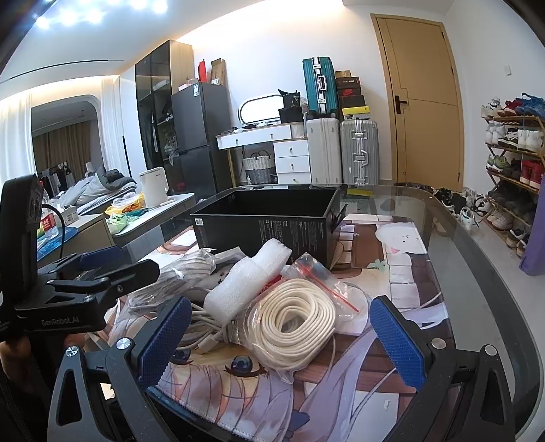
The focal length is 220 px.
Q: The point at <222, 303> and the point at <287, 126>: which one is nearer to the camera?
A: point at <222, 303>
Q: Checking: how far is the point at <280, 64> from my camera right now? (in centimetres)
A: 206
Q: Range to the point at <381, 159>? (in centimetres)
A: 218
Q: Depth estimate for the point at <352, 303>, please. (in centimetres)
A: 19
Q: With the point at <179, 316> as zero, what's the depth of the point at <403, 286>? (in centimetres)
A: 11
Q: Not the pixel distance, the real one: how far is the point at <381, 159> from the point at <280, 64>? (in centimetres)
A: 163
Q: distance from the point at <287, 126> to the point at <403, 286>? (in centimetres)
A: 202
